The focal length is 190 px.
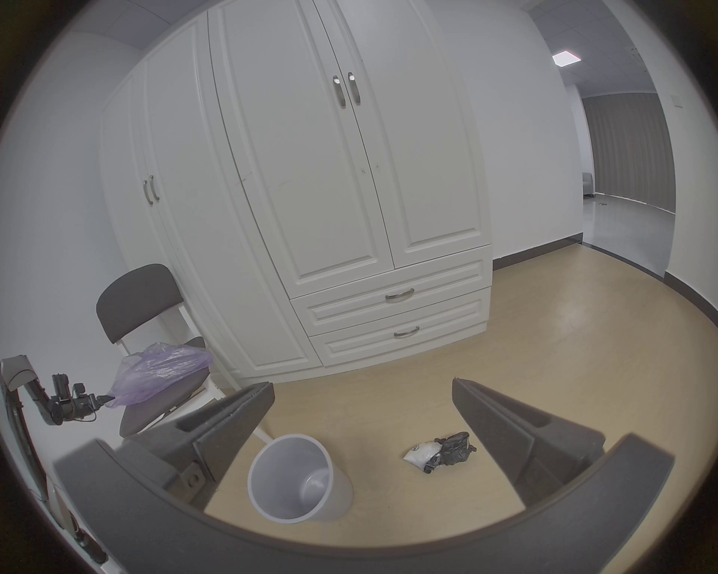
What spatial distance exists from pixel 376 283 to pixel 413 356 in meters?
0.429

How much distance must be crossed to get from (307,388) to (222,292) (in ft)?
1.889

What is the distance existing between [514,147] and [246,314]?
6.194 feet

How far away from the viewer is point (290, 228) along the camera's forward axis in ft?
1.941

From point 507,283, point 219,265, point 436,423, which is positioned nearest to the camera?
point 436,423

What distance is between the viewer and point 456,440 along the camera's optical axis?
407 mm

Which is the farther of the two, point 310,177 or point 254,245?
point 254,245

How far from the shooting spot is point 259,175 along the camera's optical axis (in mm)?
512

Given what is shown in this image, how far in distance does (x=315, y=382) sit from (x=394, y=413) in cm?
41.8

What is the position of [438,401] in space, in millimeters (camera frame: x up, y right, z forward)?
(-423, 291, 623)

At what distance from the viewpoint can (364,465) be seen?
19.15 inches

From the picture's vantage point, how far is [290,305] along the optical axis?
70.7 centimetres

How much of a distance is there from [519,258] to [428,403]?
138.6 centimetres

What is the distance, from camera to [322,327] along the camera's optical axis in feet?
2.486

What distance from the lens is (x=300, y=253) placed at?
0.629 m

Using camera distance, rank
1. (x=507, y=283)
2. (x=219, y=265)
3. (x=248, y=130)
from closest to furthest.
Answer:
(x=248, y=130) → (x=219, y=265) → (x=507, y=283)

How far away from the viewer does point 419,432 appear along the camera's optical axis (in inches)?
21.38

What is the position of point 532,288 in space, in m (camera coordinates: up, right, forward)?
(-0.006, 1.105, 0.985)

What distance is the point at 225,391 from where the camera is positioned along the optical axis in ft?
2.978

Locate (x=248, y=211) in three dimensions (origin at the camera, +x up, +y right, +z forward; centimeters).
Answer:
(24.7, -36.1, 55.5)

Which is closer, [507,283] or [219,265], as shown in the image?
[219,265]

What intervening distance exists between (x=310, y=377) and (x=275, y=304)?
437mm
